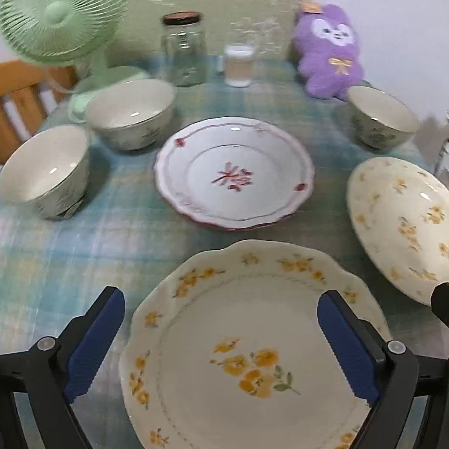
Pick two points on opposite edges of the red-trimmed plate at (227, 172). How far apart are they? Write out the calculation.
Real size ≈ 17.4 cm
Edges: (155, 173), (314, 173)
Size in pixels = 314 − 155 = 159 px
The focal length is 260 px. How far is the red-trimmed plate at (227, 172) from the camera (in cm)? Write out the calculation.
Distance = focal length × real size / size in pixels = 260 × 17.4 / 159 = 28.5 cm
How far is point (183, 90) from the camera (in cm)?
44.3
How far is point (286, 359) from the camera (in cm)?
19.1
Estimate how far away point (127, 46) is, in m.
0.486
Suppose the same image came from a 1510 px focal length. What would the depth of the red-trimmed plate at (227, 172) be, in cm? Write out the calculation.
Distance = focal length × real size / size in pixels = 1510 × 17.4 / 159 = 165.2 cm
